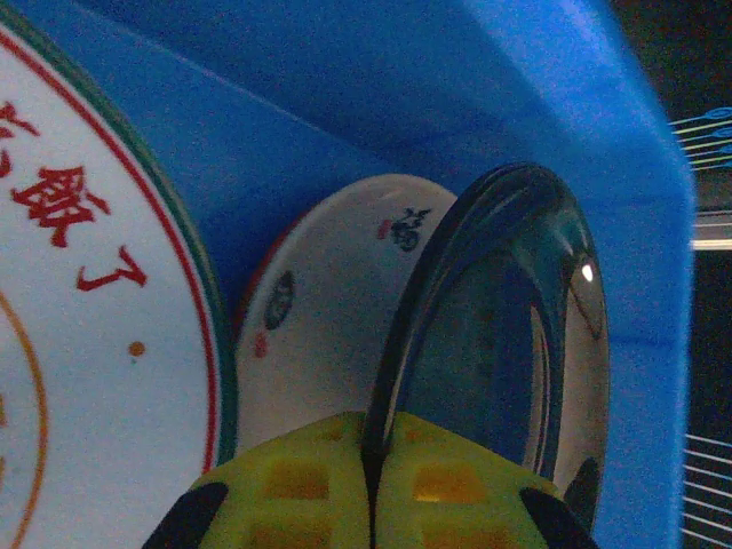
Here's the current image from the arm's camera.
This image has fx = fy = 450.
(1) Does the blue bin near 435,103 lie beyond 30 cm of the camera?
A: Yes B: No
Solution: B
(2) Depth reading at the spot at 650,469?
A: 17.7 cm B: 9.3 cm
Solution: A
(3) the camera and the spot at 264,80 less than 9.4 cm apart?
A: No B: Yes
Solution: A
